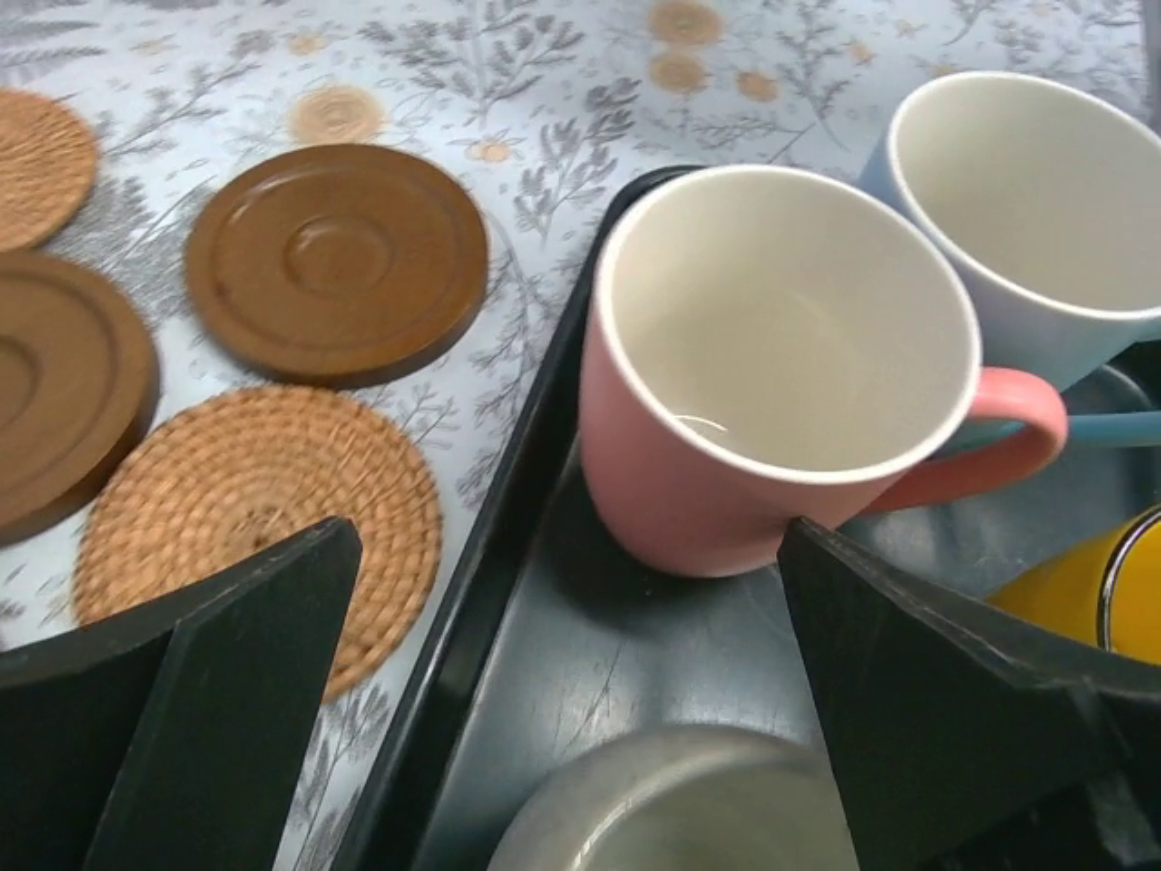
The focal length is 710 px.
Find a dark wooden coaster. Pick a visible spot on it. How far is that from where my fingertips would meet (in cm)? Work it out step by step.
Where the fingertips would meet: at (567, 534), depth: about 14.9 cm
Dark wooden coaster: at (336, 262), depth: about 26.1 cm
Forward = object depth - fingertip depth = 26.1 - 14.9 = 11.2 cm
Right of the fingertips: about -8.8 cm
Down from the fingertips: about -8.7 cm
Straight-line distance = sqrt(forward^2 + right^2 + down^2) = sqrt(11.2^2 + (-8.8)^2 + (-8.7)^2) = 16.7 cm
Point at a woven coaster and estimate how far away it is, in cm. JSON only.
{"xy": [256, 463], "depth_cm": 22.4}
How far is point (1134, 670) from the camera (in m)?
0.071
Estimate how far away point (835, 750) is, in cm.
12.0
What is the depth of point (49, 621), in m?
0.202
